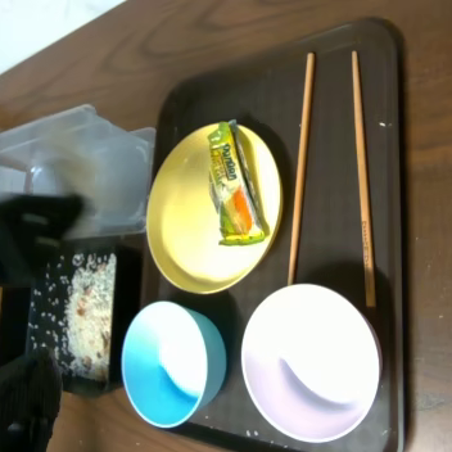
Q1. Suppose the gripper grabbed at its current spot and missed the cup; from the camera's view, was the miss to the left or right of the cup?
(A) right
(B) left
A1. (A)

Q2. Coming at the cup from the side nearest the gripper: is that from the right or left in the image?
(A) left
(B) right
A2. (B)

